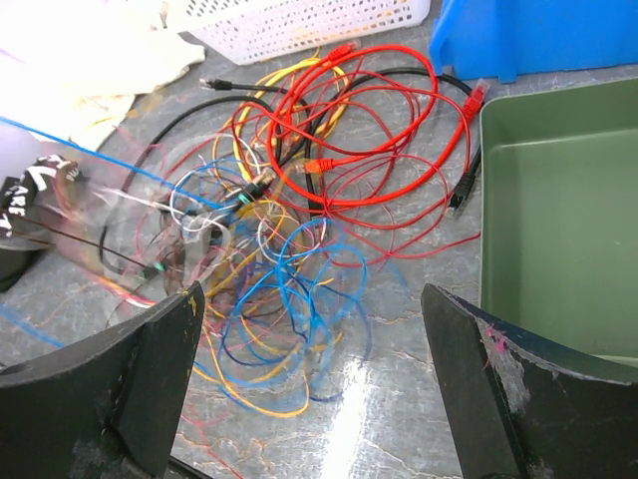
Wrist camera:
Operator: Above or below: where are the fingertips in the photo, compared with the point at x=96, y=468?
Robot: above
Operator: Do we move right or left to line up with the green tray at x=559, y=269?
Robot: right
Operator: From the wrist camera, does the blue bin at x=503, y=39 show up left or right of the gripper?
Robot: right
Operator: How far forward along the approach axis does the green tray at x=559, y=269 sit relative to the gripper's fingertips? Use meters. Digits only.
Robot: 0.088
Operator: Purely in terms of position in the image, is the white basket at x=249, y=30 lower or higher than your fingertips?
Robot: higher
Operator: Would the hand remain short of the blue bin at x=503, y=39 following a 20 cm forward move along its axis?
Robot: yep
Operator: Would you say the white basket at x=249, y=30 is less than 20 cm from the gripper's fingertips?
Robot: nope
